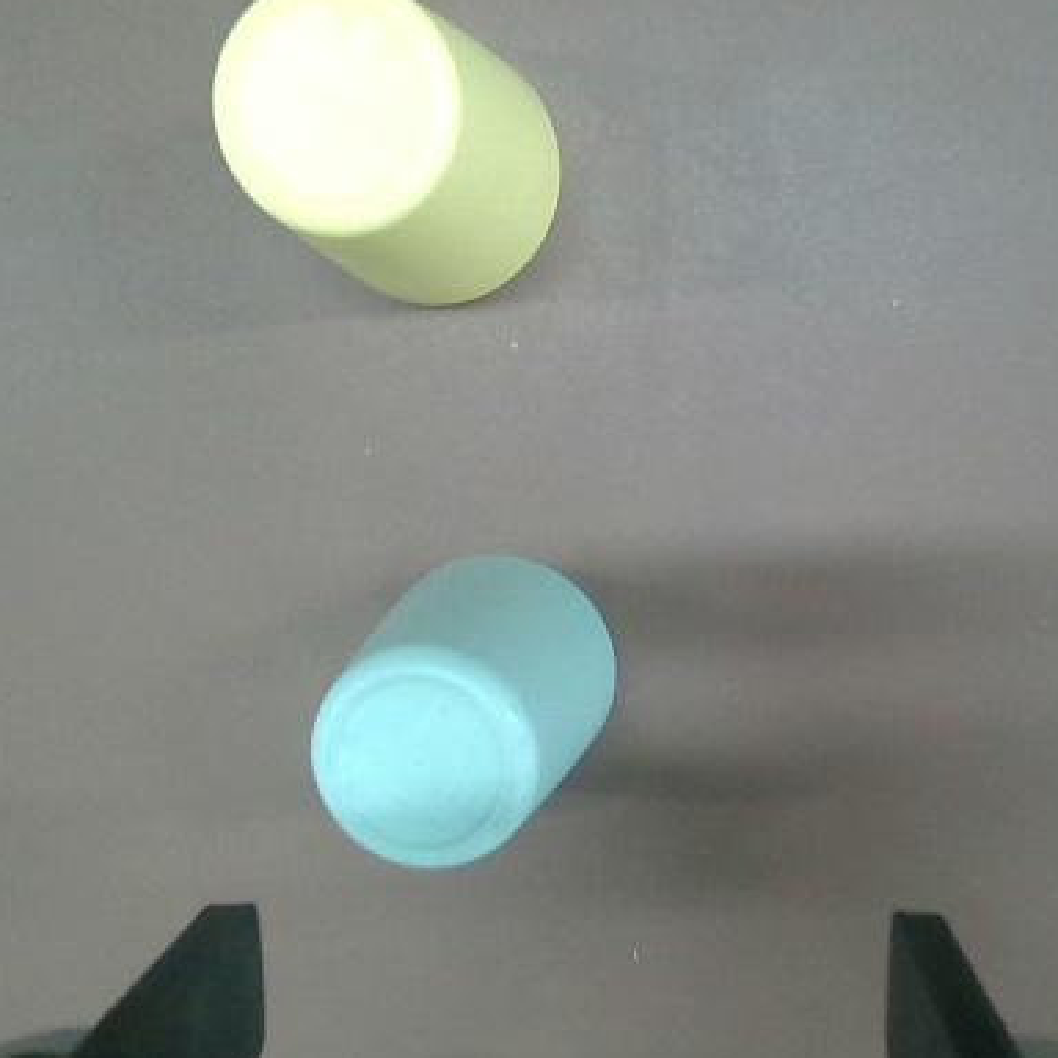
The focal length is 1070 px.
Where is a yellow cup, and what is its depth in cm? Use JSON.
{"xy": [370, 125], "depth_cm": 23.4}
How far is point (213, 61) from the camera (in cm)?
31.4
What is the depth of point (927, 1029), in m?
0.126
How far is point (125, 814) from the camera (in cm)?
35.3
